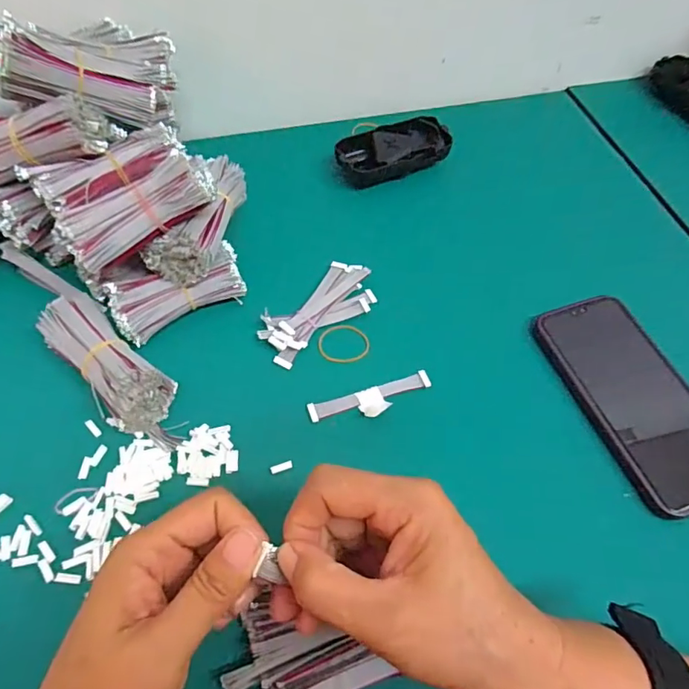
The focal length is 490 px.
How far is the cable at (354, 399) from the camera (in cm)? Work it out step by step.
Endpoints: (308, 414), (428, 378)
Real span ≈ 8.9 cm
Span in the image = √((428 - 308)² + (414 - 378)²) = 125 px
Distance from the camera = focal length × real span / span in the image = 490 × 8.9 / 125 = 34.9 cm
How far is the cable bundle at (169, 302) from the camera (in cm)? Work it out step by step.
Endpoints: (110, 317), (237, 258)
Real span ≈ 10.3 cm
Span in the image = √((237 - 110)² + (317 - 258)²) = 140 px
Distance from the camera = focal length × real span / span in the image = 490 × 10.3 / 140 = 36.0 cm
